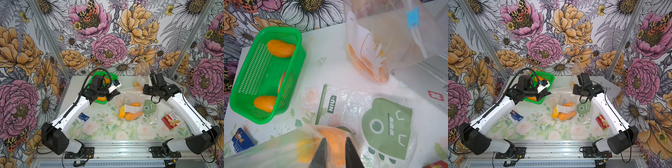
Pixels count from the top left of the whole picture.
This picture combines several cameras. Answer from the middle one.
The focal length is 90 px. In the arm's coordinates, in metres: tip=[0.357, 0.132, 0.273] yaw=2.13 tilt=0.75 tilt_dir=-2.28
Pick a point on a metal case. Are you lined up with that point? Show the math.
Metal case: at (444, 87)
Where the gripper would land, going straight down: (356, 121)
Offset right in the image ≈ 0.209 m
Offset up in the image ≈ 0.083 m
Image right, in the arm's axes = (cos(yaw), sin(yaw)) = (cos(2.13), sin(2.13)) = (-0.531, 0.848)
Image up, in the arm's axes = (-sin(yaw), cos(yaw)) = (-0.848, -0.531)
Move = offset right · image right + offset up · image up = 0.209 · (-0.531, 0.848) + 0.083 · (-0.848, -0.531) = (-0.181, 0.133) m
Target = tip + move = (0.357, 0.132) + (-0.181, 0.133) = (0.176, 0.265) m
Length of the move = √((-0.181)² + 0.133²) = 0.225 m
Lined up (within 0.02 m)? 0.225 ≥ 0.02, so no
